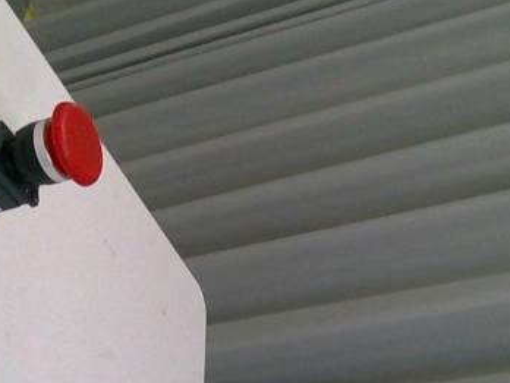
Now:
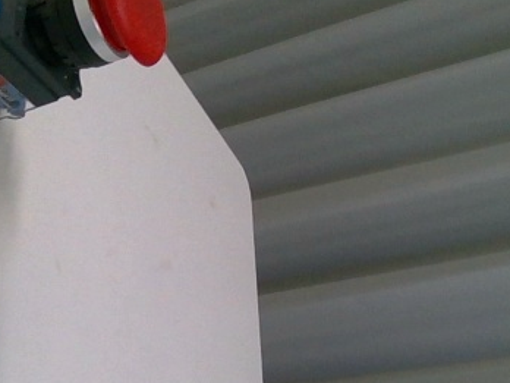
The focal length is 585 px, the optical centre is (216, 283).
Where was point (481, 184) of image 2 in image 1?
[421, 317]
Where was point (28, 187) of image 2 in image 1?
out of view
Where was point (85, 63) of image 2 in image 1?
[39, 181]
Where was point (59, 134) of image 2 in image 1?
[24, 235]
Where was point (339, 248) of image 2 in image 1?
[293, 369]
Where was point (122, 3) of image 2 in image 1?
[66, 143]
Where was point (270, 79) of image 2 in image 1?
[241, 216]
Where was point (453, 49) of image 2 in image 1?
[401, 200]
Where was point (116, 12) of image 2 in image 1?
[61, 149]
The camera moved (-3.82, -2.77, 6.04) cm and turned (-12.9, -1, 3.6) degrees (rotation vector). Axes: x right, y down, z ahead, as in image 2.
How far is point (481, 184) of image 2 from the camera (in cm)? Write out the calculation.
In image 1: (421, 317)
Lens distortion: small
Without the rotation = (421, 317) rotated by (12.9, 1, -3.6) degrees = (433, 171)
Disparity in x = 433 − 481 = -48 px
Pixels from centre = 433 − 216 = 217 px
Depth = (focal length × move right − pixels from centre × move ahead) ÷ disparity = (585 × (-3.82) − 217 × 6.04) ÷ (-48) = (-2234.7 − 1310.68) ÷ (-48) = -3545.38 ÷ (-48) = 73.9 cm
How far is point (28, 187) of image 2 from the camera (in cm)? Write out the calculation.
In image 1: out of view, so can't triangulate
Estimated depth ≈ 24.1 cm
